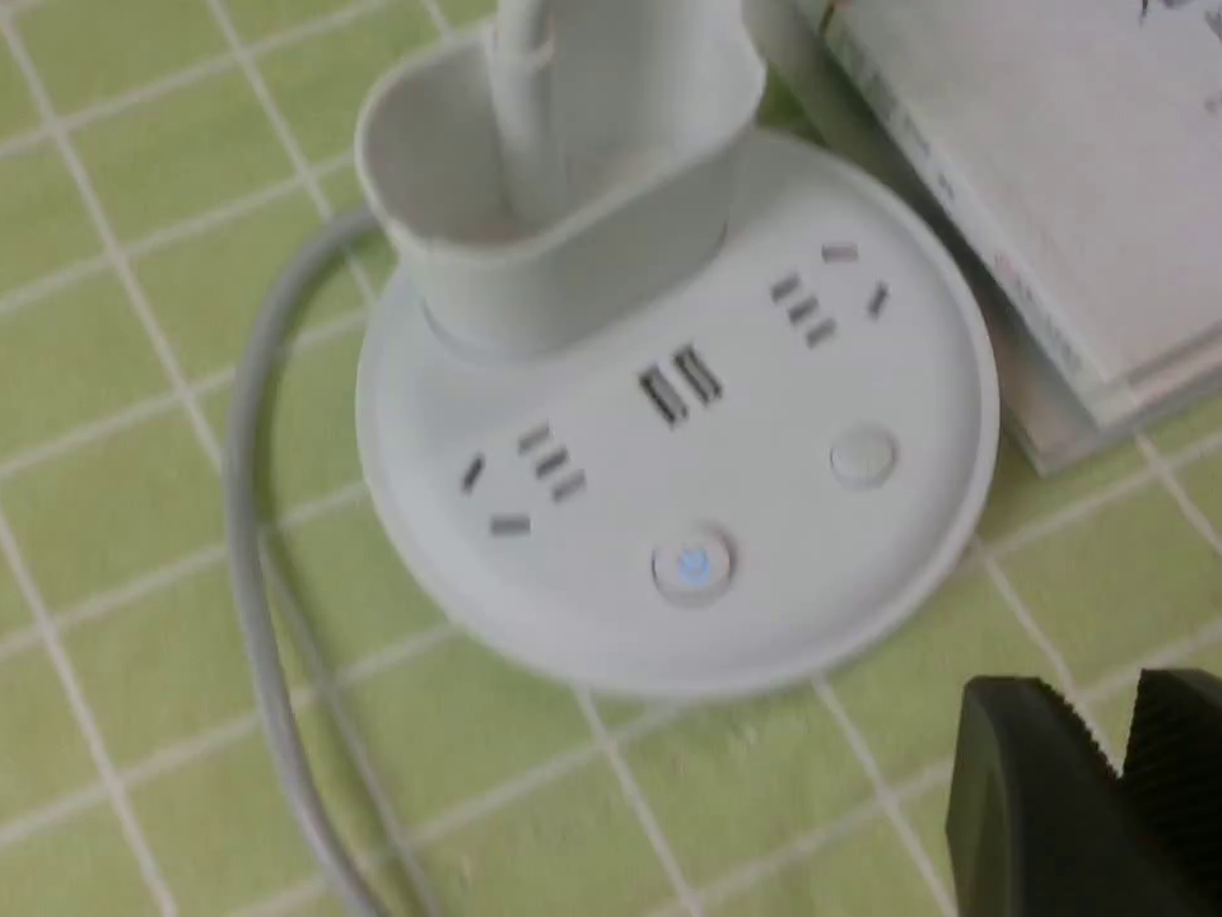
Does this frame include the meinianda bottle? No.
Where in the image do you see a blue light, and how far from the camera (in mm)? <695, 566>, 226mm
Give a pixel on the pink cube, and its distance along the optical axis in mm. Pink cube not visible.
